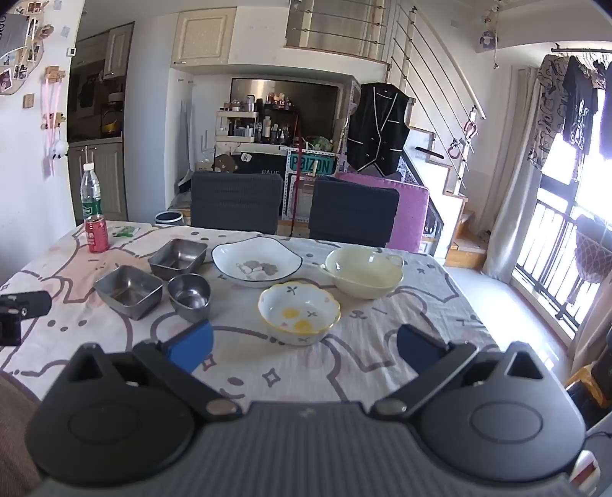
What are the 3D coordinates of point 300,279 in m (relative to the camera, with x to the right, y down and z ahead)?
(-0.013, 0.045, 0.652)

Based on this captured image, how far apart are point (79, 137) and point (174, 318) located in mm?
3051

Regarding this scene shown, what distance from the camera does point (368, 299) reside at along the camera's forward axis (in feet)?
2.01

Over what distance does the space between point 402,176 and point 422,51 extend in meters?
1.10

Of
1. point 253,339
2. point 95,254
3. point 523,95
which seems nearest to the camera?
point 253,339

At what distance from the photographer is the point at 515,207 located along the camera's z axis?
2237mm

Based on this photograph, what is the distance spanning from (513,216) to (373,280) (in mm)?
2550

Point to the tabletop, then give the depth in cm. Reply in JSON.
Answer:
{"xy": [375, 331], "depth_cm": 52.1}

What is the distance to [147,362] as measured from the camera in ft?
0.23

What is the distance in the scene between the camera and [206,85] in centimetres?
219.9

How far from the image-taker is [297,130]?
2.26 metres

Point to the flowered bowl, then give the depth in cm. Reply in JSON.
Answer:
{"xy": [299, 314], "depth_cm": 53.2}

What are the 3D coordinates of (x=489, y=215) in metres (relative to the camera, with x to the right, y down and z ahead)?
(2.088, -0.511, 2.726)

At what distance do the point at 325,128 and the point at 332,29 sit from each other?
3.247ft

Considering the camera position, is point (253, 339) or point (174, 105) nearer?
point (253, 339)

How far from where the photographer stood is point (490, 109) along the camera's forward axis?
227.0cm

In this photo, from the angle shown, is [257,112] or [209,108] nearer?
[257,112]

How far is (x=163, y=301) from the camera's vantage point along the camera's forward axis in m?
0.49

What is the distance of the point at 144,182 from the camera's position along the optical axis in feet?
7.03
